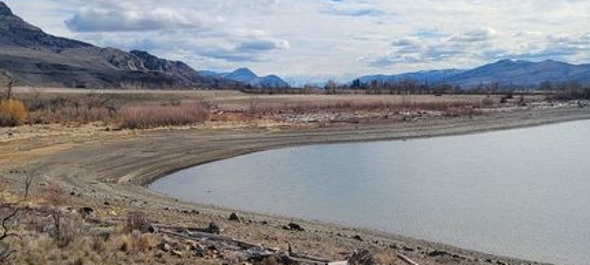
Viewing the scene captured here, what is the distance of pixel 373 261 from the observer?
1031cm

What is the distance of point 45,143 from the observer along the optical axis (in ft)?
114

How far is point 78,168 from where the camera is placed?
2769 centimetres

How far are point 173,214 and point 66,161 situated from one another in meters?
14.4

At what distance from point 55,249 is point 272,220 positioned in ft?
28.1

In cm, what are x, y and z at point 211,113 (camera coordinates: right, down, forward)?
(-681, -157, 5766)

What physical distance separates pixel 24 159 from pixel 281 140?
16.8 meters

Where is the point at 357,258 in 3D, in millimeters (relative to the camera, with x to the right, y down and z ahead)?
(935, 1891, 10326)

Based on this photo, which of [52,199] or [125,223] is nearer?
[125,223]

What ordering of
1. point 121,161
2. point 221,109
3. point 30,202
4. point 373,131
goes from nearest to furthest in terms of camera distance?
point 30,202
point 121,161
point 373,131
point 221,109

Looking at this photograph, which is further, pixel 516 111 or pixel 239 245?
pixel 516 111

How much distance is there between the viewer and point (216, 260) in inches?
423

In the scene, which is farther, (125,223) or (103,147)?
(103,147)

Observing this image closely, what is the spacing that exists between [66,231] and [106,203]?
285 inches

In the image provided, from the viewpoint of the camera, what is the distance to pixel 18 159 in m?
28.9

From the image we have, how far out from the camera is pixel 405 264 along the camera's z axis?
12126 millimetres

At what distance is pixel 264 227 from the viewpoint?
15.7 meters

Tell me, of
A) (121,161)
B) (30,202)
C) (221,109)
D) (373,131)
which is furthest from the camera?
(221,109)

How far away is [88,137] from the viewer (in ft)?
124

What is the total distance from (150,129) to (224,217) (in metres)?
28.3

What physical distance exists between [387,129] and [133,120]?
1777 cm

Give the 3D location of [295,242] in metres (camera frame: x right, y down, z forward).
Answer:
(0.01, 2.15, 13.54)

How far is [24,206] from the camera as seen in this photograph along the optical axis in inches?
565
